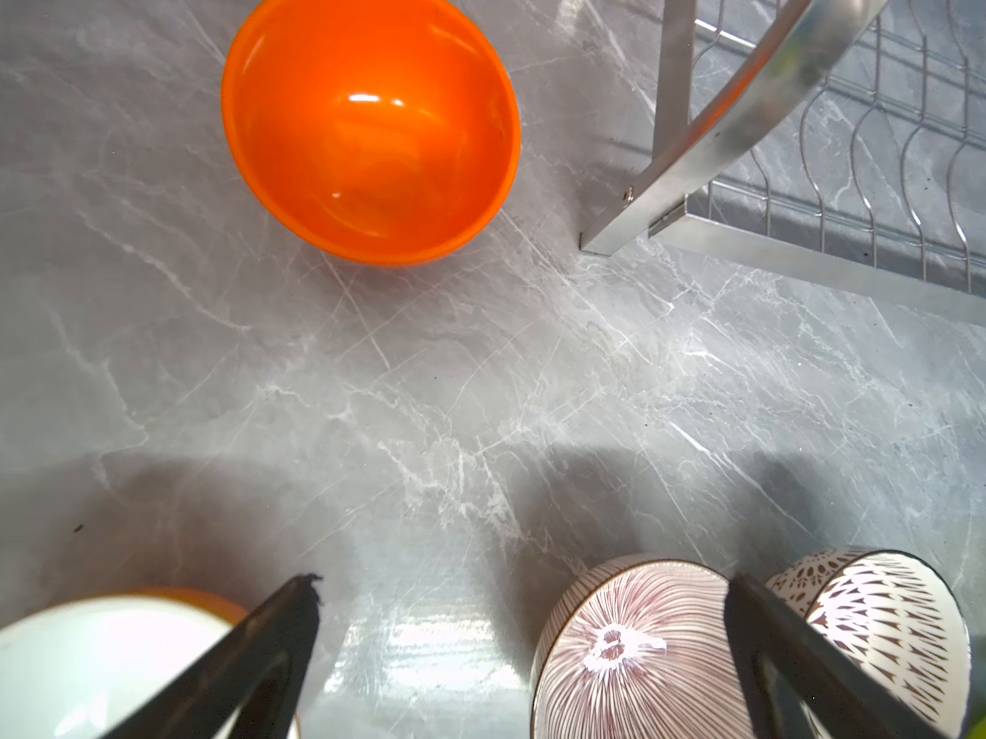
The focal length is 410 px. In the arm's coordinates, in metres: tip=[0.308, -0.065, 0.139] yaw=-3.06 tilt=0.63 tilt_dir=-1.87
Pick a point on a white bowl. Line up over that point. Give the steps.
White bowl: at (73, 660)
Going straight down, the gripper lands at: (463, 493)
Error right in the image ~ -0.143 m
Error up in the image ~ -0.043 m
Image right, in the arm's axes = (cos(yaw), sin(yaw)) = (cos(-3.06), sin(-3.06)) = (-0.997, -0.082)
Image up, in the arm's axes = (-sin(yaw), cos(yaw)) = (0.082, -0.997)
Move = error right * image right + error up * image up = -0.143 * (-0.997, -0.082) + (-0.043) * (0.082, -0.997) = (0.139, 0.055) m
New position = tip + move = (0.308, -0.065) + (0.139, 0.055) = (0.447, -0.010) m
Length of the move = sqrt(0.139**2 + 0.055**2) = 0.149 m
Lined up before moving (within 0.02 m)? 0.149 >= 0.02, so no
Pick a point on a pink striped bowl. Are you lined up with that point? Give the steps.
Pink striped bowl: at (630, 645)
Going straight down, the gripper lands at: (463, 493)
Error right in the image ~ 0.086 m
Error up in the image ~ -0.074 m
Image right, in the arm's axes = (cos(yaw), sin(yaw)) = (cos(-3.06), sin(-3.06)) = (-0.997, -0.082)
Image up, in the arm's axes = (-sin(yaw), cos(yaw)) = (0.082, -0.997)
Move = error right * image right + error up * image up = 0.086 * (-0.997, -0.082) + (-0.074) * (0.082, -0.997) = (-0.092, 0.067) m
New position = tip + move = (0.308, -0.065) + (-0.092, 0.067) = (0.216, 0.002) m
Length of the move = sqrt((-0.092)**2 + 0.067**2) = 0.114 m
Lined up (within 0.02 m)? 0.114 >= 0.02, so no
